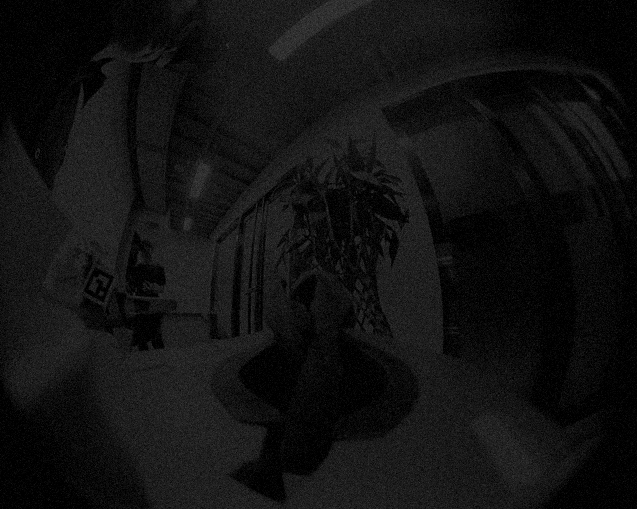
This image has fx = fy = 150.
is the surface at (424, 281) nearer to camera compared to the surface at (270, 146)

yes

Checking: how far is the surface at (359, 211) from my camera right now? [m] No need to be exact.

Along the camera's viewing axis, the surface at (359, 211) is 0.6m out.

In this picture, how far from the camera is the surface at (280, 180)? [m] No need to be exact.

Along the camera's viewing axis, the surface at (280, 180) is 1.9m out.

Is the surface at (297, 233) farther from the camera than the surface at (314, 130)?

no

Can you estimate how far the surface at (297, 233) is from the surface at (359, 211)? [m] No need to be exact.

The straight-line distance between the surface at (359, 211) and the surface at (297, 233) is 0.3m.

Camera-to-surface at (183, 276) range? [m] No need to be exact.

The distance from the camera to the surface at (183, 276) is 4.1m.

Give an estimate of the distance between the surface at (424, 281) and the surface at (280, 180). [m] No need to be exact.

A string stretched from the surface at (424, 281) to the surface at (280, 180) would measure 2.0m.

